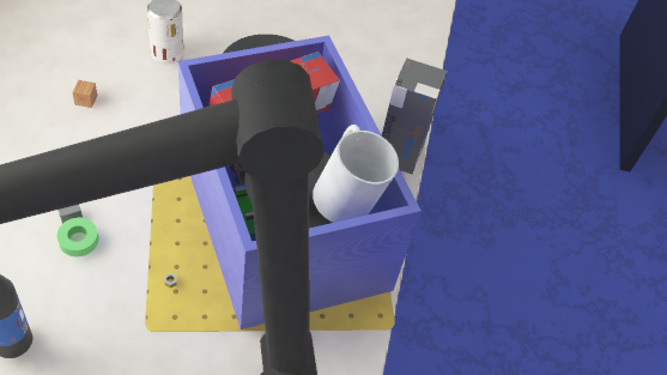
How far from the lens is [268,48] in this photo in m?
1.325

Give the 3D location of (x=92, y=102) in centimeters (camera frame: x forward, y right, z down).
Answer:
(149.4, -45.4, -16.1)

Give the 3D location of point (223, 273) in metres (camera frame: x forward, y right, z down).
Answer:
(1.293, -0.179, 0.140)

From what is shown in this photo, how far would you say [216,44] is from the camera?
164.1 cm

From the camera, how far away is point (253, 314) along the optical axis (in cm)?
121.9

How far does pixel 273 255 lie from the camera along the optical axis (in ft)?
2.680

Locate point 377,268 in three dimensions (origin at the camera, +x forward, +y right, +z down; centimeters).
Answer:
(124.5, 6.8, 12.5)

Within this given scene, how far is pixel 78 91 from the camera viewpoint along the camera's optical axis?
4.827 feet

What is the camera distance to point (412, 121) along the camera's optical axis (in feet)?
4.554

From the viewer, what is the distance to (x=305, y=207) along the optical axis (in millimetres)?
777

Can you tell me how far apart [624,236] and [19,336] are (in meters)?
1.762

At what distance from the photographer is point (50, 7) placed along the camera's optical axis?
5.427ft

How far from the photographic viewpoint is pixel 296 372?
103.6 cm
